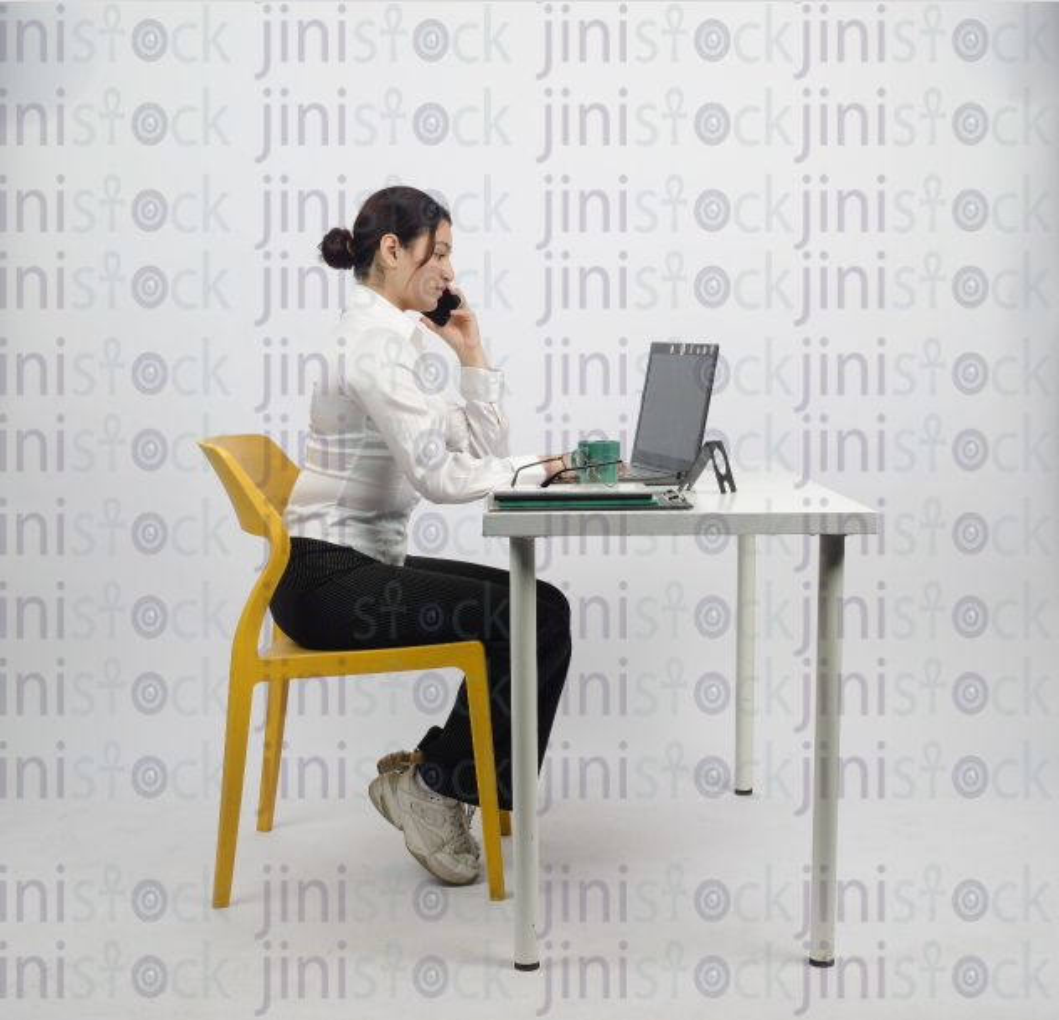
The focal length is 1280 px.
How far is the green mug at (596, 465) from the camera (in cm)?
226.0
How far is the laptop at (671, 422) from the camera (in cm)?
242.6
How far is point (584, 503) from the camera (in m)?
1.940
